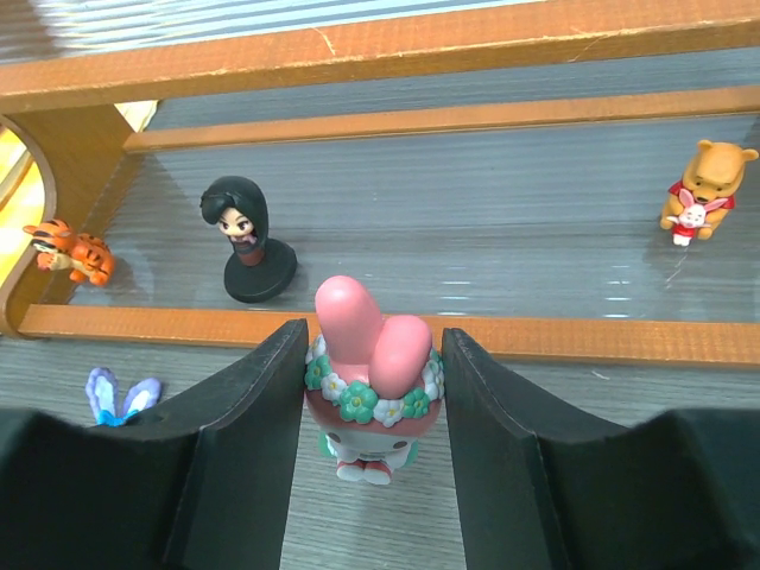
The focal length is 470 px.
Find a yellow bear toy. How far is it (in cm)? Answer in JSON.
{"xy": [703, 189], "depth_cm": 22.2}
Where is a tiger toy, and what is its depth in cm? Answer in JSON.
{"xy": [70, 252], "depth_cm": 28.3}
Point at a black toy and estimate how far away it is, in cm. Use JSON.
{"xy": [247, 238], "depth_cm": 27.1}
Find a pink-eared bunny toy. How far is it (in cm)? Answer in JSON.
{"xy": [369, 385], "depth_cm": 12.9}
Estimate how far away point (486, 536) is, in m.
0.086
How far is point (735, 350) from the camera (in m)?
0.206
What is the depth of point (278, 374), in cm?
10.8
